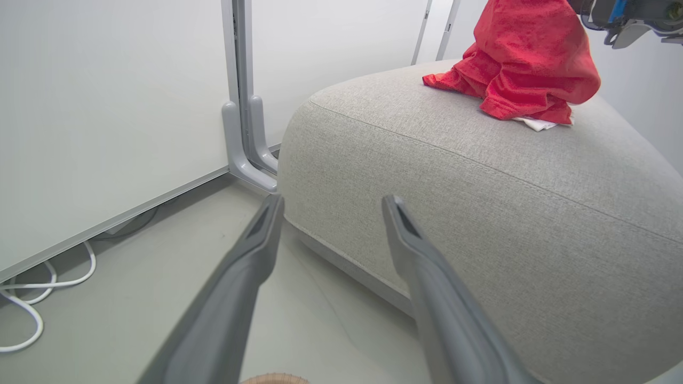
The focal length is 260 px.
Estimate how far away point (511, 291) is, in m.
0.281
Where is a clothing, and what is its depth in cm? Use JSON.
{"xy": [529, 70], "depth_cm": 30.8}
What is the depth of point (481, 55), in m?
0.352
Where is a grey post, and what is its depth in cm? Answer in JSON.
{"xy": [243, 80], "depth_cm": 62.1}
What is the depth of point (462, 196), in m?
0.283
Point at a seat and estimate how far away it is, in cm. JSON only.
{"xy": [479, 213], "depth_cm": 27.7}
